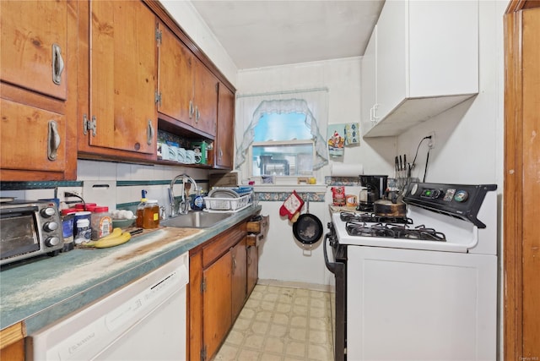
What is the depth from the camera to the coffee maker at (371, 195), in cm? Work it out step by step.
Opposite edges: (371, 174), (371, 210)
True span across the view ≈ 31.9 cm
Apparent span = 210 - 174 = 36 px
Focal length ≈ 210 px
Distance = focal length · true span / apparent span = 210 · 31.9 / 36 = 186.1 cm
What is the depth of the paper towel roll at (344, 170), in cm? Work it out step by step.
Opposite edges: (330, 169), (363, 170)
True span across the view ≈ 34.4 cm
Apparent span = √((363 - 330)² + (170 - 169)²) = 33 px
Distance = focal length · true span / apparent span = 210 · 34.4 / 33 = 218.9 cm
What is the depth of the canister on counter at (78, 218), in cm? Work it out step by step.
Opposite edges: (84, 211), (82, 237)
True span across the view ≈ 11.6 cm
Apparent span = √((84 - 82)² + (237 - 211)²) = 26 px
Distance = focal length · true span / apparent span = 210 · 11.6 / 26 = 93.7 cm
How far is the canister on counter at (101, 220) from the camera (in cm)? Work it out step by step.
Opposite edges: (97, 205), (97, 239)
True span across the view ≈ 16.1 cm
Apparent span = 239 - 205 = 34 px
Distance = focal length · true span / apparent span = 210 · 16.1 / 34 = 99.4 cm
